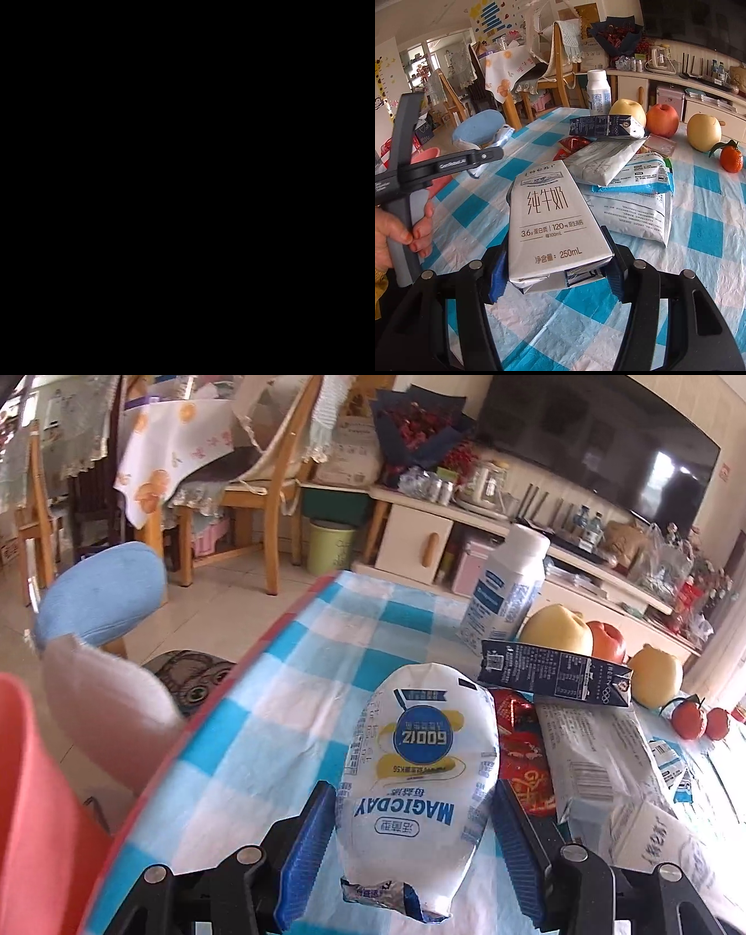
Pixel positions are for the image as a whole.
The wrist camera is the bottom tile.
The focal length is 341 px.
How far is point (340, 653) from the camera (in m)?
0.280
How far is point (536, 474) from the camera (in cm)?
122.7
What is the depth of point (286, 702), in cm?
22.2
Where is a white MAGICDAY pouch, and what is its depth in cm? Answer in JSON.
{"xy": [420, 774], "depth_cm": 11.0}
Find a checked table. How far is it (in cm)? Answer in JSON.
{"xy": [281, 735], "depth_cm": 20.1}
